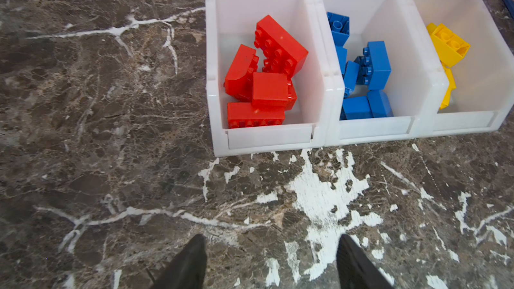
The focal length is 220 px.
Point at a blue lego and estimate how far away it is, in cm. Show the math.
Position in the image: (339, 21)
Edges: (337, 14), (344, 42)
Size in the image = √((344 - 337)² + (42 - 14)²) = 29 px
Actual size ≈ 4.0 cm
Distance = focal length × actual size / size in the image = 220 × 4.0 / 29 = 30.3 cm
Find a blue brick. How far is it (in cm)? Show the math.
Position in the image: (350, 76)
Edges: (345, 97), (353, 62)
Size in the image = √((353 - 345)² + (97 - 62)²) = 36 px
Actual size ≈ 4.5 cm
Distance = focal length × actual size / size in the image = 220 × 4.5 / 36 = 27.5 cm
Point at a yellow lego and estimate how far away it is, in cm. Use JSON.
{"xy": [450, 45], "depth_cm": 29.8}
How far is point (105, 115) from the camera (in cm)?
25.2
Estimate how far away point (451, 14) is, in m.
0.322
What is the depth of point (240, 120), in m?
0.239
